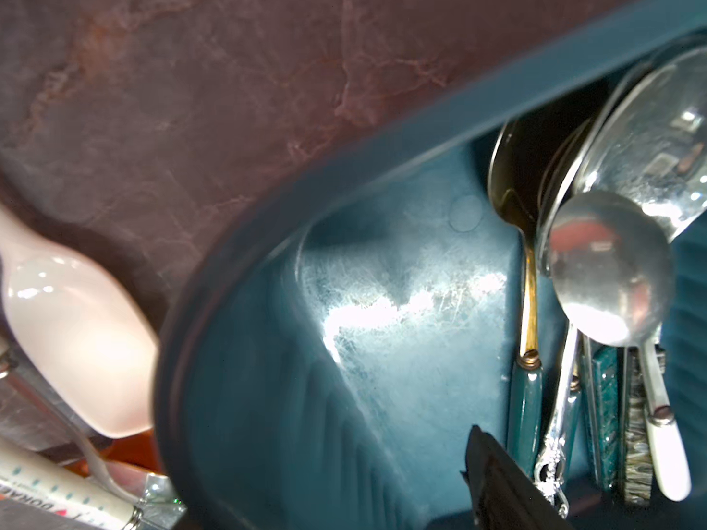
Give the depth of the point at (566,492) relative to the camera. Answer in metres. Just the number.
0.173
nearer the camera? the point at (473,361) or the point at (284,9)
point at (284,9)
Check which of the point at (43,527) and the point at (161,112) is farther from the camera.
point at (43,527)
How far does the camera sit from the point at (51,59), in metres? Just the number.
0.085
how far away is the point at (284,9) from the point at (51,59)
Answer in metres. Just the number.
0.060
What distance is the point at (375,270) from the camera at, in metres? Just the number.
0.116
